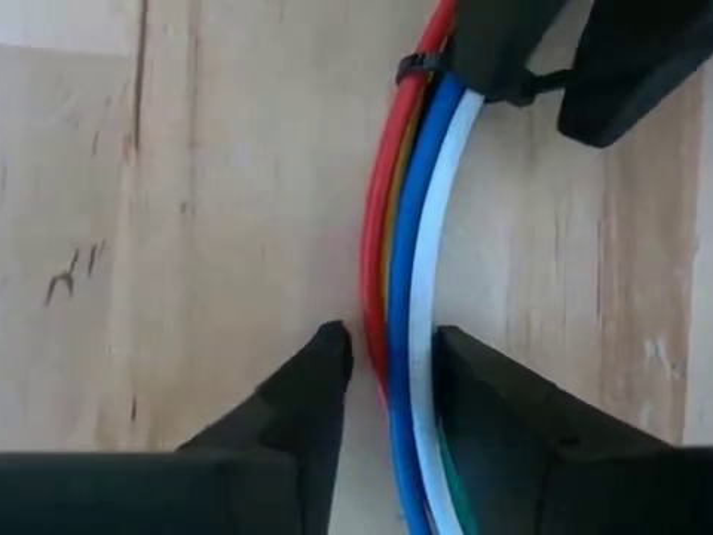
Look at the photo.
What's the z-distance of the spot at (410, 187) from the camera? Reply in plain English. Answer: Roughly 0.091 m.
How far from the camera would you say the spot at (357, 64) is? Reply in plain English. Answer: Estimated at 0.101 m.
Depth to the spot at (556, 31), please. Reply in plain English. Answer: Depth: 0.106 m.
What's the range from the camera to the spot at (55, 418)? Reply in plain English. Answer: The spot at (55, 418) sits about 0.099 m away.
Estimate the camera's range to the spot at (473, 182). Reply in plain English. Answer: I'd estimate 0.100 m.
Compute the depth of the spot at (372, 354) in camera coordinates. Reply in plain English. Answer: 0.096 m.
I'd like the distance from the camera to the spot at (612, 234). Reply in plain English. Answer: I'd estimate 0.106 m.
